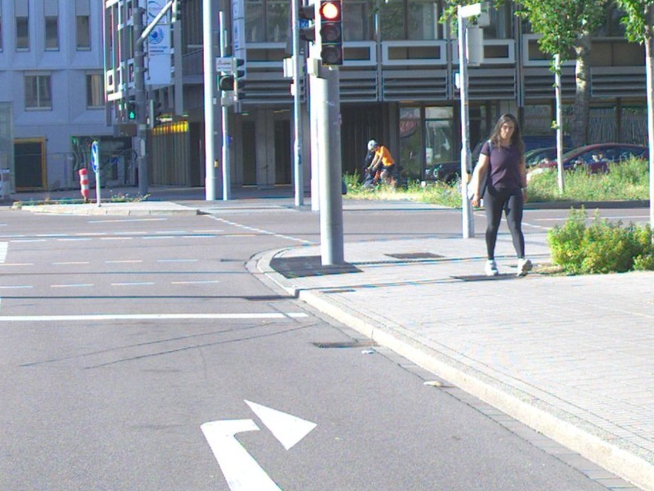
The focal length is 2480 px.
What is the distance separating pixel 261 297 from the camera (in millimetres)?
25454

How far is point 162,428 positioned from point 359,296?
10.2 metres

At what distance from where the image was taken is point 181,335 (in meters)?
20.4

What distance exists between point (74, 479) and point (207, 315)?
36.1 feet

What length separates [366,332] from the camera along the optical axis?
2098 cm

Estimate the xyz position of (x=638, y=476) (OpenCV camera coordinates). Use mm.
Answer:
(1467, 1083, 11659)

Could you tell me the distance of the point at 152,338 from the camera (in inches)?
796

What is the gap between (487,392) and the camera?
1572 centimetres

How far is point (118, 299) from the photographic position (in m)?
25.4

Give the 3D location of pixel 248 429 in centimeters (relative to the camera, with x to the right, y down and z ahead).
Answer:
(-44, 101, 1384)

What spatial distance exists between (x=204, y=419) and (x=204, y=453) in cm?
157

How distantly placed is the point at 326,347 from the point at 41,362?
248 centimetres

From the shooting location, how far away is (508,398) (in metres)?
15.0

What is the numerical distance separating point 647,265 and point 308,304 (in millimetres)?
3841

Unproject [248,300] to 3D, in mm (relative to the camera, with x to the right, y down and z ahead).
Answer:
(-803, 558, 25338)

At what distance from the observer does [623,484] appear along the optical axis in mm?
11527

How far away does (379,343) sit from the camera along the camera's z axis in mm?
19742
